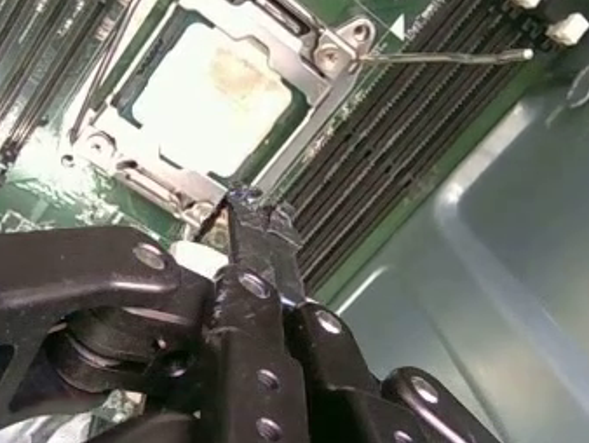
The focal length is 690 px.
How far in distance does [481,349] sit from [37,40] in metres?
0.168

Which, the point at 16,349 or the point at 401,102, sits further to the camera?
the point at 401,102

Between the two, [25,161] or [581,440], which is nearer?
[581,440]

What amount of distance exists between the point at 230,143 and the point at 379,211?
0.213 feet

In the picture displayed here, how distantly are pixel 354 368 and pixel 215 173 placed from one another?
139mm

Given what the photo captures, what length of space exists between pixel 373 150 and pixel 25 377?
17.9cm

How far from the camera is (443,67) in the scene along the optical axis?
9.87 inches

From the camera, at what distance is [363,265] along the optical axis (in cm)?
28.1

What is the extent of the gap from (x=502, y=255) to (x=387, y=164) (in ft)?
0.175

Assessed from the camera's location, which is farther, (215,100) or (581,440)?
(215,100)

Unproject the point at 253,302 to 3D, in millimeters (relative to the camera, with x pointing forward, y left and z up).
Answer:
(120, 7, -14)

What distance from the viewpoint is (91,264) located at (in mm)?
101

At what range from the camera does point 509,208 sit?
9.63 inches

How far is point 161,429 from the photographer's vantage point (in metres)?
0.081

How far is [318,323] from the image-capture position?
0.421ft

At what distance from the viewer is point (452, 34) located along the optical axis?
0.247 metres

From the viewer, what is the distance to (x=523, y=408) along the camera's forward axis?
0.191 m

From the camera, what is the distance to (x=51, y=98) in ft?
0.745

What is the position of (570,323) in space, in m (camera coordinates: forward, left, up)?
(0.198, -0.074, -0.028)

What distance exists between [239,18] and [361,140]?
2.50 inches

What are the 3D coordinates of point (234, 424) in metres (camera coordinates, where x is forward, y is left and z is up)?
(0.079, 0.007, -0.024)

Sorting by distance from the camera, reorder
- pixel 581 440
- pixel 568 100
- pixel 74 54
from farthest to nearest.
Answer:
pixel 568 100
pixel 74 54
pixel 581 440

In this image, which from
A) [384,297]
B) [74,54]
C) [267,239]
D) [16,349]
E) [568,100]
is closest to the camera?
[16,349]
